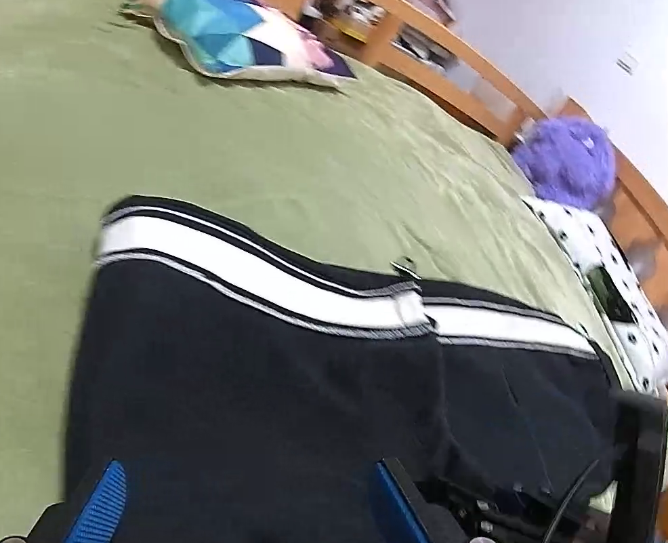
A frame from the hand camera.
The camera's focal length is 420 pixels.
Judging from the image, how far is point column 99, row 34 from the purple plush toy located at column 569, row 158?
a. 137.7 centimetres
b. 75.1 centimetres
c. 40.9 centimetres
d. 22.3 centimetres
a.

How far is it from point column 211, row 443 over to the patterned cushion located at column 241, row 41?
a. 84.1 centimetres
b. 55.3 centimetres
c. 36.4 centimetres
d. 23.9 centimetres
b.

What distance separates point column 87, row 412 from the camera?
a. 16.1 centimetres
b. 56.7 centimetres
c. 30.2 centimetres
a.

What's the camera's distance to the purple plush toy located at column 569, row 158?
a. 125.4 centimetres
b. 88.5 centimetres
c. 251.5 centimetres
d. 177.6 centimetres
a.

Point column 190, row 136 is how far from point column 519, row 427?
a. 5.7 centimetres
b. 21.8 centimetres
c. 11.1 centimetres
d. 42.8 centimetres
d.

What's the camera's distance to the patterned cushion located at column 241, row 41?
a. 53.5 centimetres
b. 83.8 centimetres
a.

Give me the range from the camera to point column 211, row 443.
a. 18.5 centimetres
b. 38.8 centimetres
a.

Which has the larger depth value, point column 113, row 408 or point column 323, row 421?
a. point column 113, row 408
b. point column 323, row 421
b.

